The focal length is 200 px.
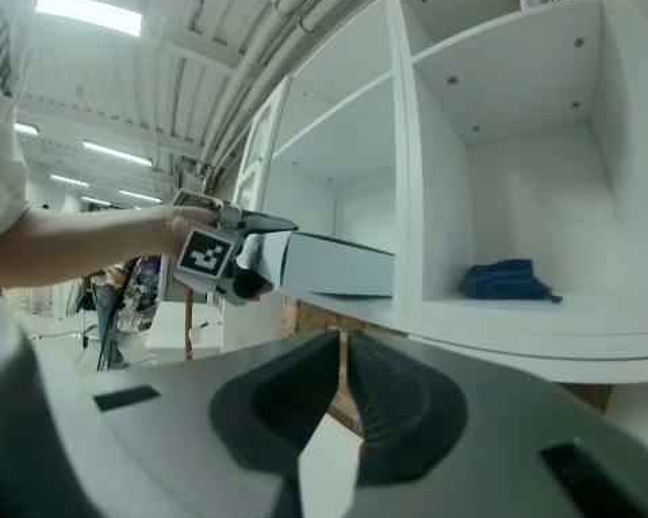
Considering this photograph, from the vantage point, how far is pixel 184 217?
0.695ft

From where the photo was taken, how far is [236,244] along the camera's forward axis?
0.723ft

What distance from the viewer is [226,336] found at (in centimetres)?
71.3

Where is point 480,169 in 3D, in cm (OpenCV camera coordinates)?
(29.8, -16.3, 29.9)

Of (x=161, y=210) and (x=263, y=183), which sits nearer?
(x=161, y=210)

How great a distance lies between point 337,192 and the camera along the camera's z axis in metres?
0.629

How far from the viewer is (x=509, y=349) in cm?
10.5

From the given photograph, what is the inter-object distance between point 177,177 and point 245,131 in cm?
260.2

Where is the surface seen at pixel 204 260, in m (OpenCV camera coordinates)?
(-0.129, 0.004, 0.208)

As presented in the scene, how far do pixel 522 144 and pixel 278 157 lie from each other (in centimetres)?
54.1

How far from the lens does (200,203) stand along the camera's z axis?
0.262 m

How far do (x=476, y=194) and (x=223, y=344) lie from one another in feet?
2.889

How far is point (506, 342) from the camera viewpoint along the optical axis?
10.7cm

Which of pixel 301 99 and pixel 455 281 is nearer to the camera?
pixel 455 281

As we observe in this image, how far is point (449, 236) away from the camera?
0.695 feet

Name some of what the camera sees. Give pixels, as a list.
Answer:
- case [328, 264]

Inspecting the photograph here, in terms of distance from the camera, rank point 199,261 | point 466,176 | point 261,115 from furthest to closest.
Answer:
point 261,115 → point 466,176 → point 199,261

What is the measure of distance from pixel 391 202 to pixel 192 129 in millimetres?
3111
